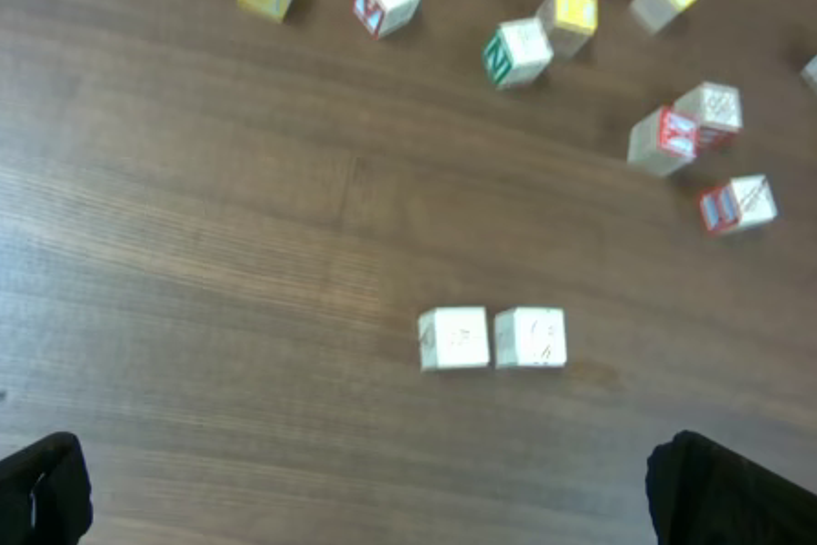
Which way is the pale wooden cube located at (530, 326), left or right of the gripper jaws? Answer: Right
Give the along-axis distance from the fingertip plane to the pale wooden cube located at (530, 326). A rough figure will do. Answer: About 21 cm
